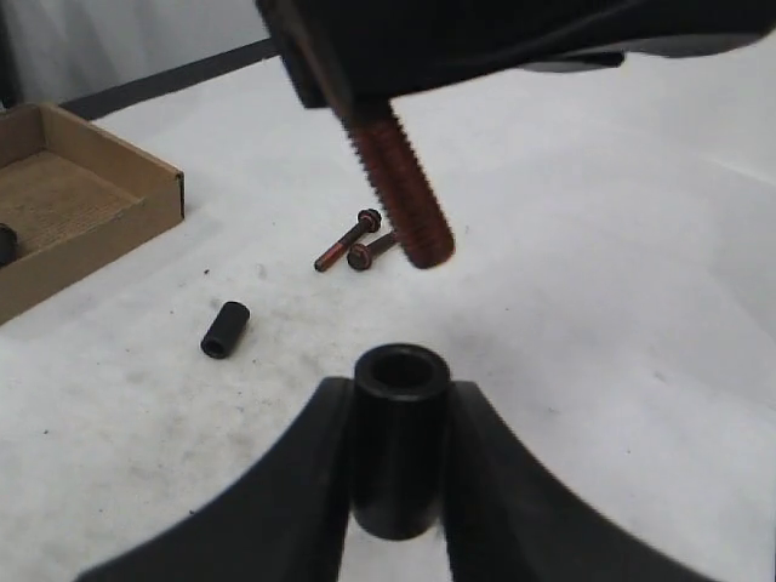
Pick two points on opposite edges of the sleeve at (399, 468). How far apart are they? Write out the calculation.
Physical size ≈ 3.6 cm
Endpoints: (397, 540), (403, 344)
Size in the image = √((403 - 397)² + (540 - 344)²) = 196 px
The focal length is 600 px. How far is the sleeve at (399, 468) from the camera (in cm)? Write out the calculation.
Depth = focal length × physical size / size in the image = 600 × 3.6 / 196 = 11.0 cm
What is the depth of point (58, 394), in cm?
31.7
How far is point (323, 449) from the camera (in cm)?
8.8
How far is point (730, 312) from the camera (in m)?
0.44
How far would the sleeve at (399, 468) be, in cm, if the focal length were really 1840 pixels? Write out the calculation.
Depth = focal length × physical size / size in the image = 1840 × 3.6 / 196 = 33.8 cm
